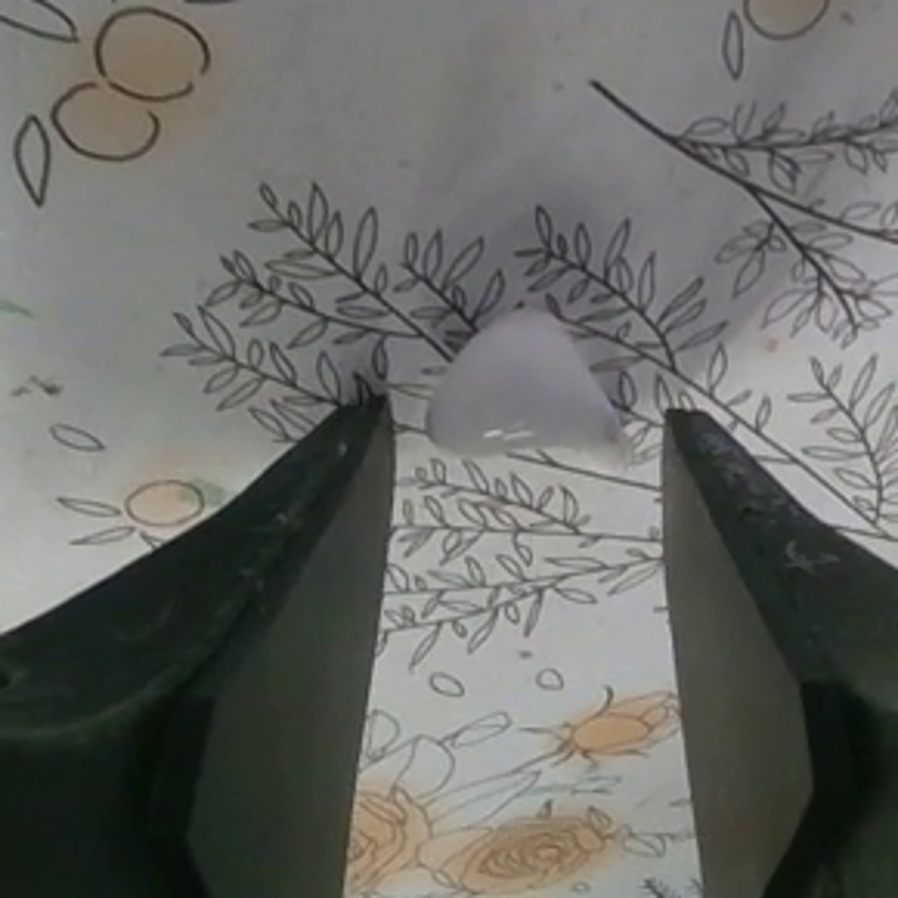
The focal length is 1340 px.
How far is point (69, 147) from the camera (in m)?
0.118
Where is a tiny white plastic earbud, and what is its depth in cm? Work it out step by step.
Location: (518, 401)
Edges: (441, 382), (596, 382)
Size in pixels = 596 - 441 = 155 px
Real size ≈ 1.8 cm
Distance = focal length * real size / size in pixels = 1340 * 1.8 / 155 = 15.6 cm
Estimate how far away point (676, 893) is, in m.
0.252
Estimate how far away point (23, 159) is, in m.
0.118
